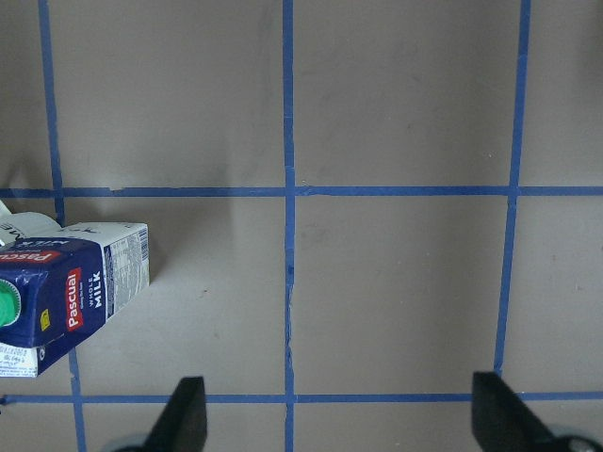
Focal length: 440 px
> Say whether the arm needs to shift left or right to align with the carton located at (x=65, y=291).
left
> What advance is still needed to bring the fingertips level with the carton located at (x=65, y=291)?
about 152 mm
